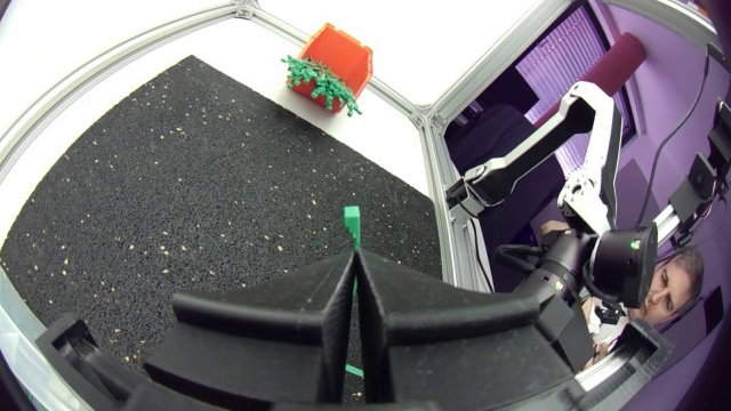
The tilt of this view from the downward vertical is 51°.
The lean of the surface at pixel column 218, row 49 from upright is 90°.
